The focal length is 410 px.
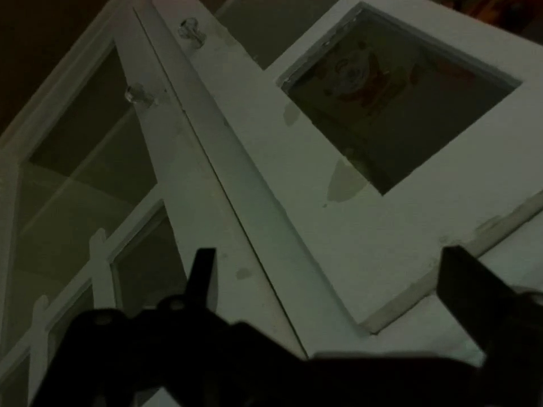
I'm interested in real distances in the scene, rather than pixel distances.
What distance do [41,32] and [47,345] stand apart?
0.752 meters

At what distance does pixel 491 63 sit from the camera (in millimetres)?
275

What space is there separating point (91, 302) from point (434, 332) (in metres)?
0.370

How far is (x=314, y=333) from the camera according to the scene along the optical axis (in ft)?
0.926

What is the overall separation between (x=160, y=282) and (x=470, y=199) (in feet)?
0.973

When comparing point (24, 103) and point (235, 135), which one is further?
point (24, 103)

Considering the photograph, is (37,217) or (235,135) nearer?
(235,135)

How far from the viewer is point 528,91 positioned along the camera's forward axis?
253 millimetres

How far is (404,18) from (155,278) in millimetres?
329

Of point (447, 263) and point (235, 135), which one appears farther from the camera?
point (235, 135)

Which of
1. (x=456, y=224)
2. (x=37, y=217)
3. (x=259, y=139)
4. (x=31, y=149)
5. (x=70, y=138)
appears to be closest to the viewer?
(x=456, y=224)

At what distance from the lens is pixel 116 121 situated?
0.724m

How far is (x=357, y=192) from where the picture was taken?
11.28 inches

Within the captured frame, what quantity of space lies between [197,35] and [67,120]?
504 mm

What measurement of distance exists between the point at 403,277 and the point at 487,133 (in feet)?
0.332

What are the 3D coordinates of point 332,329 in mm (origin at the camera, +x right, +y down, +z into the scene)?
(40, 83, 276)

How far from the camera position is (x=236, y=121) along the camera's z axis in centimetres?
40.7

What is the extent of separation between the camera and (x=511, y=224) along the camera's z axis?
233mm

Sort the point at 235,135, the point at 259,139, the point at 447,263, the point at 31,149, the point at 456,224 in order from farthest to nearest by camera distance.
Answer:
the point at 31,149, the point at 235,135, the point at 259,139, the point at 456,224, the point at 447,263

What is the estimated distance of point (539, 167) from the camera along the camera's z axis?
229 millimetres

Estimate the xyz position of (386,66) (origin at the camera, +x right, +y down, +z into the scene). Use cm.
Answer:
(12.7, -15.2, 47.1)

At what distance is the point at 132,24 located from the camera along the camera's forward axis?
2.559 ft

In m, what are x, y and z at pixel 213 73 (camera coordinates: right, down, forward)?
(-0.067, -0.151, 0.479)
